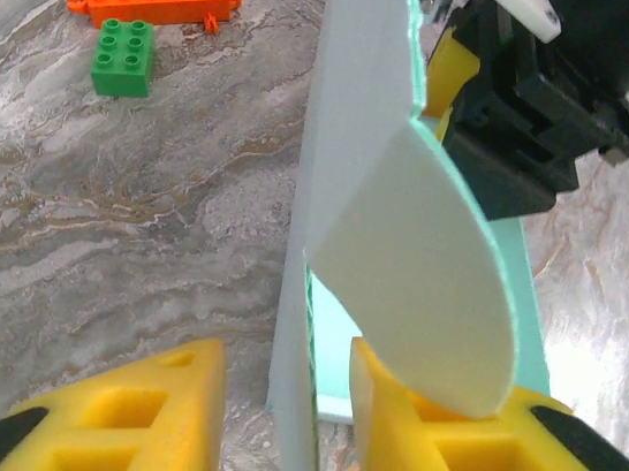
By my estimate, the green brick is 27.5 cm from the camera.
The estimated width of the green brick is 3.4 cm.
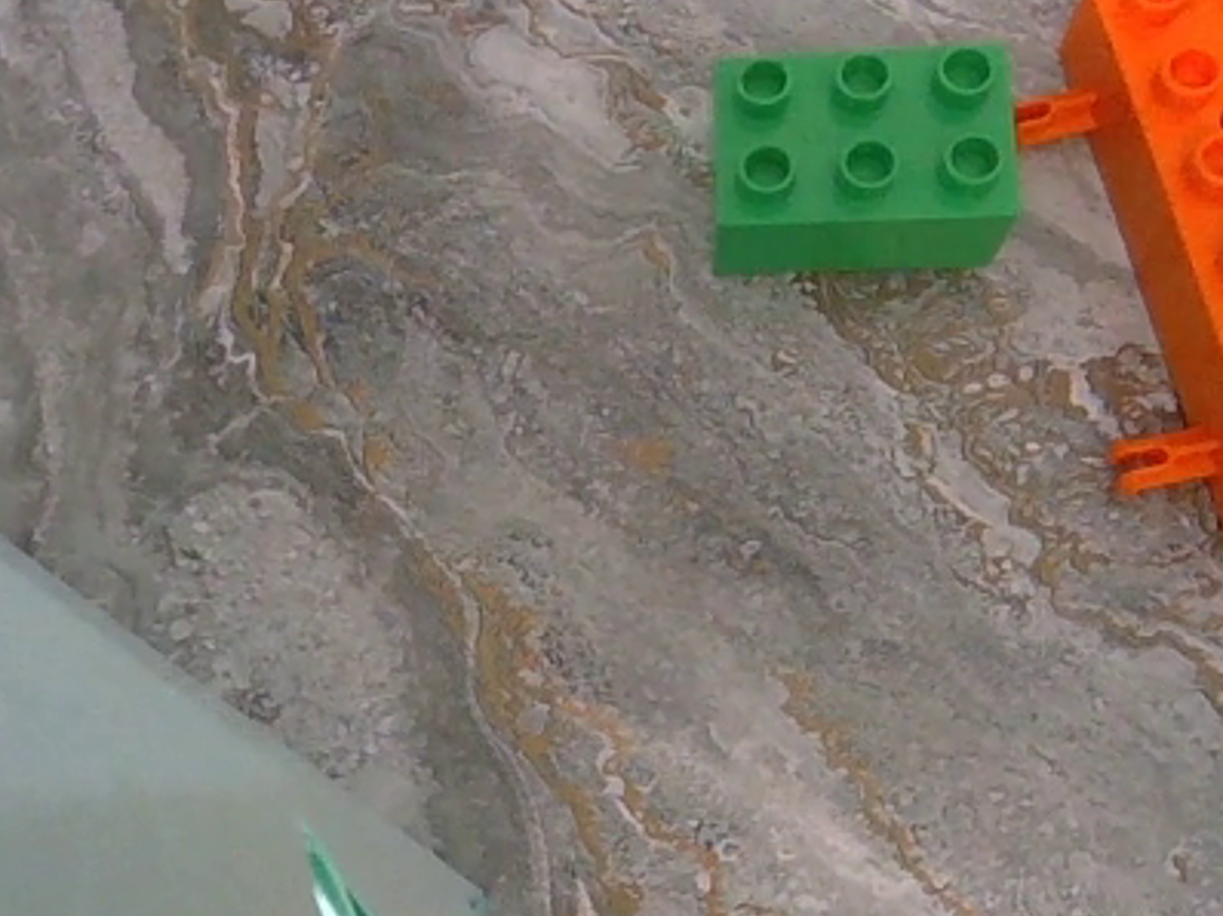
By my estimate, the green brick is 19.5 cm from the camera.
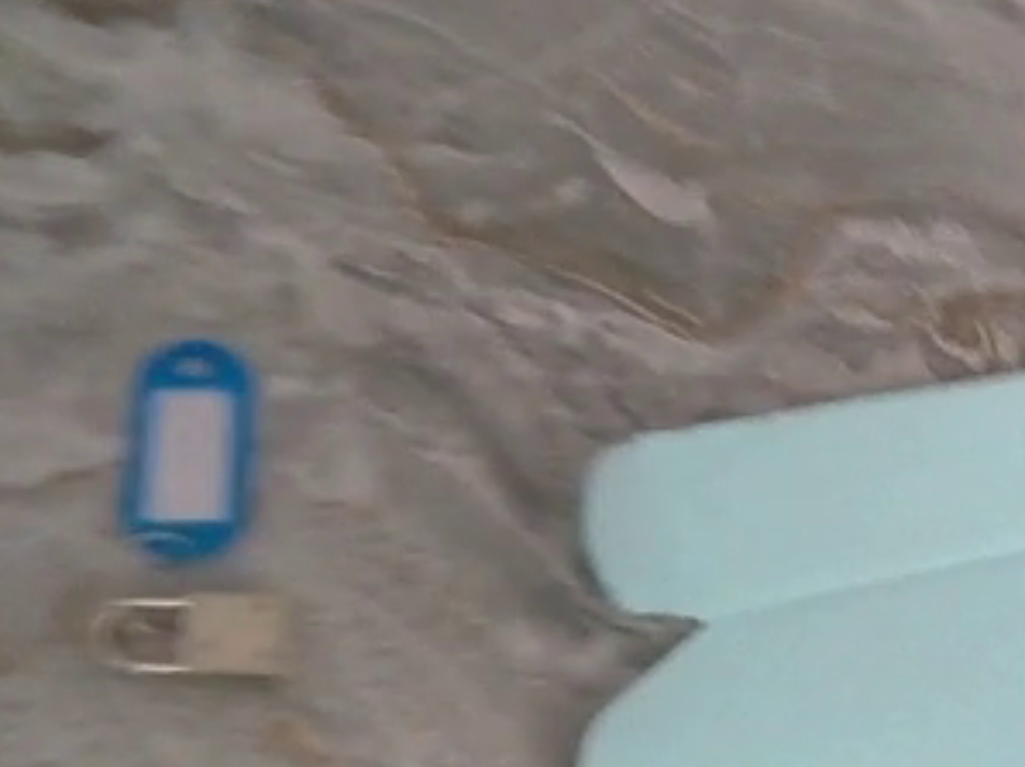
By my estimate, the blue key tag is 26.1 cm from the camera.
